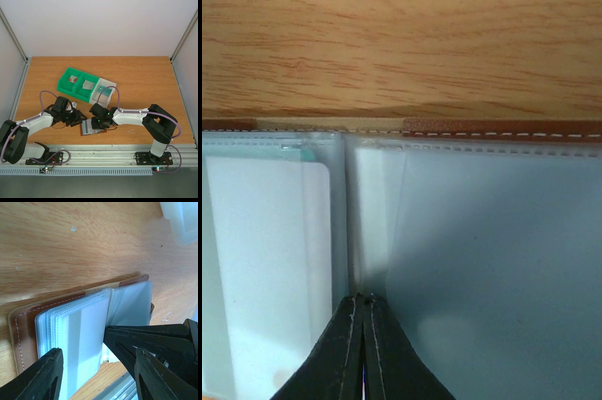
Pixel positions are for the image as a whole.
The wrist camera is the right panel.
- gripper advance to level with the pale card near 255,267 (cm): 0.5
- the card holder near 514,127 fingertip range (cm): 6.4
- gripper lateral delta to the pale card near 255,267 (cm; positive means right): -3.1
